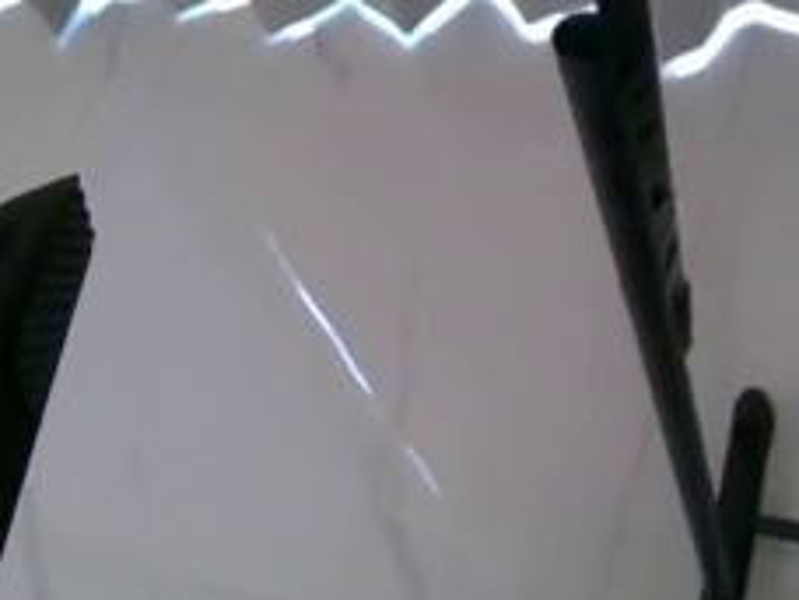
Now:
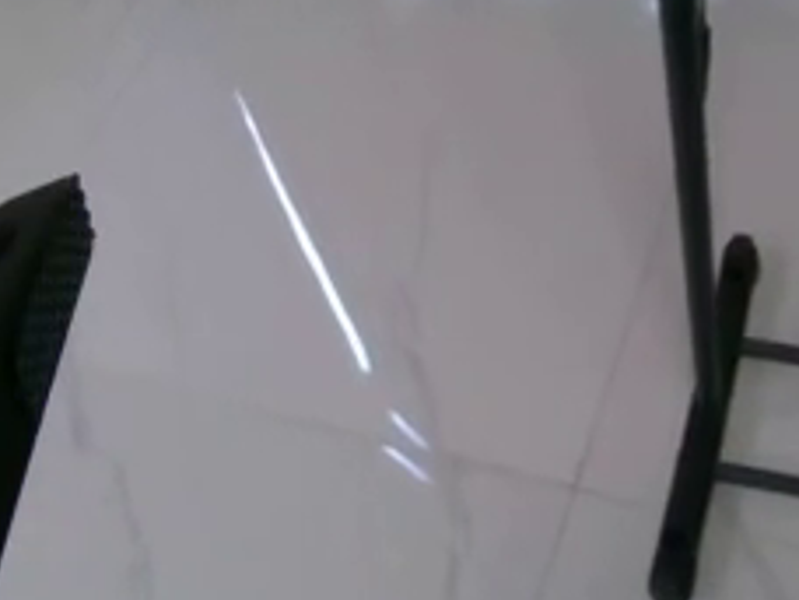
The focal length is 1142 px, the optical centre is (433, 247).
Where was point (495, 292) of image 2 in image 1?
[485, 450]
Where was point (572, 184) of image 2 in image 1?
[568, 318]
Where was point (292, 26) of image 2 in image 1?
[264, 128]
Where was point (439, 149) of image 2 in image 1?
[423, 275]
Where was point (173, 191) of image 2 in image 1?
[140, 325]
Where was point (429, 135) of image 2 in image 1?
[412, 258]
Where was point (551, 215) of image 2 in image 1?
[546, 356]
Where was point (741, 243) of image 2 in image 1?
[753, 397]
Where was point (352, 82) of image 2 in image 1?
[328, 195]
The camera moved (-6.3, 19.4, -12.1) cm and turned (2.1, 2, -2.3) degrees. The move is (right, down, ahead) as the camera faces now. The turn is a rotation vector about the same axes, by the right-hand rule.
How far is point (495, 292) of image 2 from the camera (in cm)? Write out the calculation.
Same point in image 1: (485, 450)
Lens distortion: small
With the camera's turn undone = (485, 450) rotated by (-2.1, -2, 2.3) degrees = (436, 494)
Parallax in y = 494 − 292 = 202 px
Pixels from centre = 494 − 247 = 247 px
Depth = (focal length × move down − pixels from centre × move ahead) / parallax = (1142 × 19.4 − 247 × (-12.1)) / 202 = (22154.8 − (-2988.7)) / 202 = 25143.5 / 202 = 124.5 cm
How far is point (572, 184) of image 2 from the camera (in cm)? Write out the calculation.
Same point in image 1: (568, 318)
Lens distortion: small
With the camera's turn undone = (568, 318) rotated by (-2.1, -2, 2.3) degrees = (524, 364)
Parallax in y = 364 − 184 = 180 px
Pixels from centre = 364 − 247 = 117 px
Depth = (focal length × move down − pixels from centre × move ahead) / parallax = (1142 × 19.4 − 117 × (-12.1)) / 180 = (22154.8 − (-1415.7)) / 180 = 23570.5 / 180 = 130.9 cm
